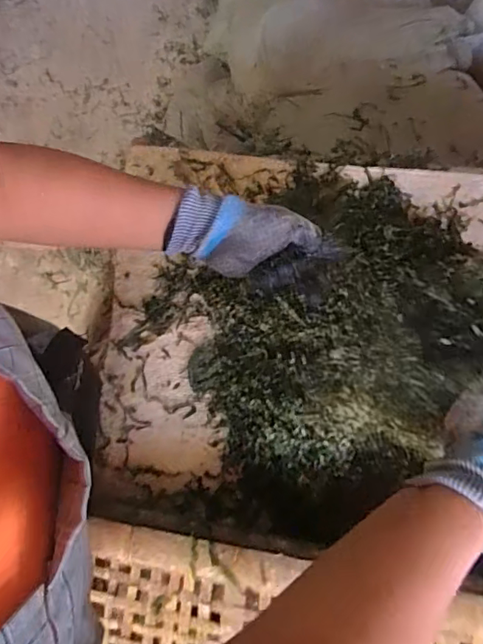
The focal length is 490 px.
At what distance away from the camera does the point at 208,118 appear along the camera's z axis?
3.539 feet

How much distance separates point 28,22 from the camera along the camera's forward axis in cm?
129.1

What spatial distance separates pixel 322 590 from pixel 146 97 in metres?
1.347

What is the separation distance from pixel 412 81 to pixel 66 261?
3.288 feet

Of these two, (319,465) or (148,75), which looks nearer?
(319,465)

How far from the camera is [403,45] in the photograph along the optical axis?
1.118m

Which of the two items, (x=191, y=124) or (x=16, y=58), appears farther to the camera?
(x=16, y=58)

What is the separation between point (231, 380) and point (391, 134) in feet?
2.133

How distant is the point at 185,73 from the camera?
1365 mm

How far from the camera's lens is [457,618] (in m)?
0.560

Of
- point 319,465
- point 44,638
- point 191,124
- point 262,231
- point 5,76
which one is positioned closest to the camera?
point 44,638

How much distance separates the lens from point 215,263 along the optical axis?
1.453 ft

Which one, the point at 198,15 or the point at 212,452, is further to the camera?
the point at 198,15

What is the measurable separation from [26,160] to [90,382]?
50.1 centimetres

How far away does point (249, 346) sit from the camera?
0.686 metres

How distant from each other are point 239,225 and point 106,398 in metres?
0.346

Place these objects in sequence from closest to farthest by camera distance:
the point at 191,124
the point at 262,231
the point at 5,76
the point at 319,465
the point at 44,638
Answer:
the point at 44,638 → the point at 262,231 → the point at 319,465 → the point at 191,124 → the point at 5,76

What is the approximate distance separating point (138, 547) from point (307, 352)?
0.972 ft

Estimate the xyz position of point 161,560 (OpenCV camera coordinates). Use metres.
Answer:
(-0.093, 0.243, 0.580)

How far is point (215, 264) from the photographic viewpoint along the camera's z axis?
0.443 metres

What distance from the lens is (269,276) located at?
44.3 cm

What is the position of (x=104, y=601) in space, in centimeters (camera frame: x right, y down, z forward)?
(-15.8, 29.3, 59.5)

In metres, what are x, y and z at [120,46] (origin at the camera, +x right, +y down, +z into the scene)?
(-0.386, -0.875, 1.354)
